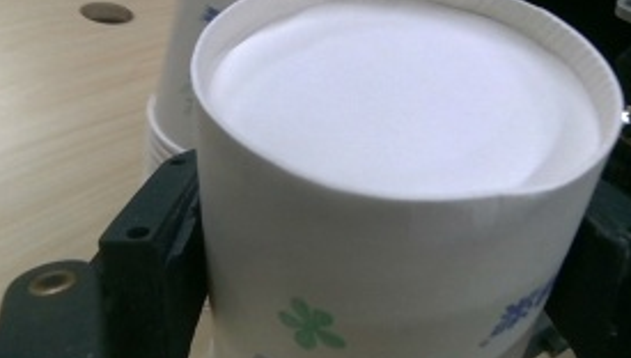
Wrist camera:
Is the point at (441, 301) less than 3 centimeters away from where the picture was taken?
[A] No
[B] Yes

[A]

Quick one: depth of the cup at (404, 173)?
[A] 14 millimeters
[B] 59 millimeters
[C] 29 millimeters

[B]

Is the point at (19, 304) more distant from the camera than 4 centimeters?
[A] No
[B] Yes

[B]

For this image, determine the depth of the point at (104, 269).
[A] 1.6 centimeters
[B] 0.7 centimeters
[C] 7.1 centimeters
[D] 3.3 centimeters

[C]

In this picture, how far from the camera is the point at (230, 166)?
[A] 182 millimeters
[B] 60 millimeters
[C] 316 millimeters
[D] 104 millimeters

[B]

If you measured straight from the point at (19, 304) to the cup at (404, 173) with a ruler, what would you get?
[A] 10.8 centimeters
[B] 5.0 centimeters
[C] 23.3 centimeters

[B]

